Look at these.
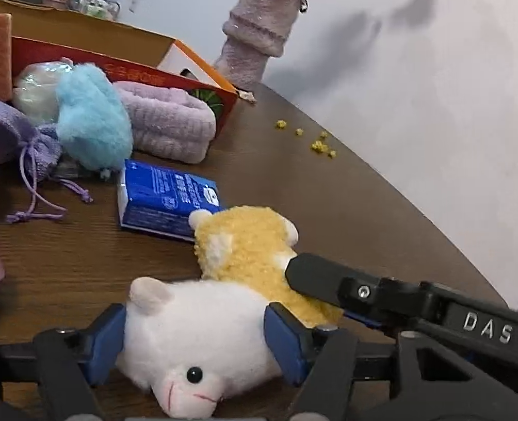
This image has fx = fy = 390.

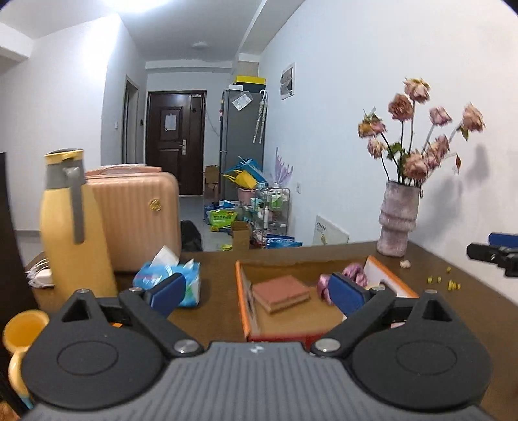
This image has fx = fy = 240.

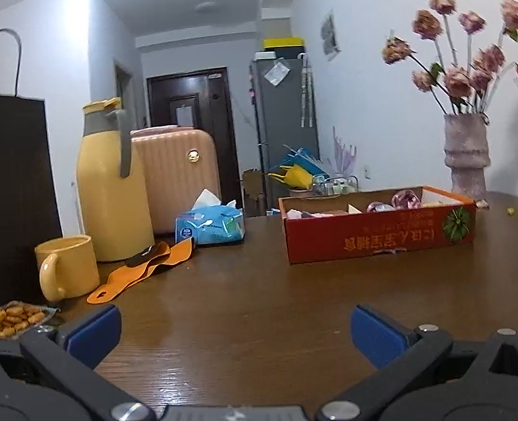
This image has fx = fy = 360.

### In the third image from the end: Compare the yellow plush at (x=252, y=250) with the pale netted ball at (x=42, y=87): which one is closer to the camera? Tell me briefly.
That would be the yellow plush.

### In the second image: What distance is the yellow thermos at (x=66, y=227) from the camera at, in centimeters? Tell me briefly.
Depth: 31.0 centimeters.

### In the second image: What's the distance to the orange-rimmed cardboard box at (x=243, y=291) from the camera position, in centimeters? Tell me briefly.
That's 40.7 centimeters.

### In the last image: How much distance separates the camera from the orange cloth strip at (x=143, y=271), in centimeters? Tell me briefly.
That's 54.9 centimeters.

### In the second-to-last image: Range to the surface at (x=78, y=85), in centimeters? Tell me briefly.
Approximately 186.3 centimeters.

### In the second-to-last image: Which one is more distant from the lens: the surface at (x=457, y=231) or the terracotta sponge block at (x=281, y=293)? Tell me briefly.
The surface at (x=457, y=231) is deeper.

